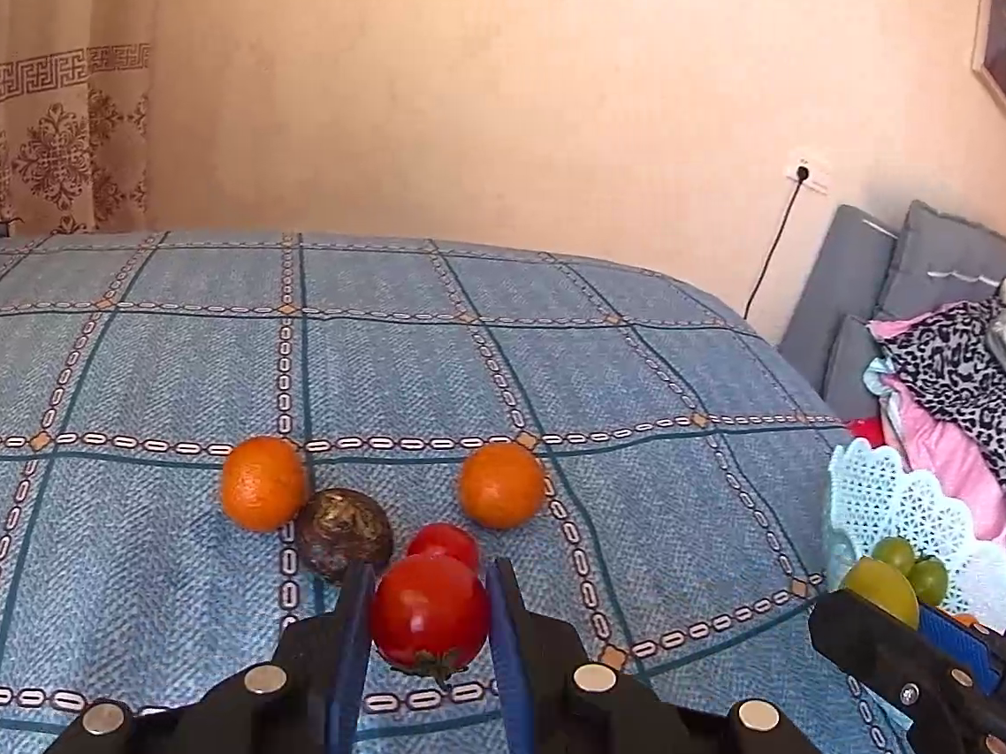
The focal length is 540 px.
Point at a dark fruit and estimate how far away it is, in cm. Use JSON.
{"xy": [344, 525], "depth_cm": 20.3}
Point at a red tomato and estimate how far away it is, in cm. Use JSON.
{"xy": [432, 605], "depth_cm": 11.2}
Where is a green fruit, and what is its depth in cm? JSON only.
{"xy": [874, 581], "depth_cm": 10.8}
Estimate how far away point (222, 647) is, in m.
0.176
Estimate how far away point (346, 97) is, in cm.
88.3
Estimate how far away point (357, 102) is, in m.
0.894
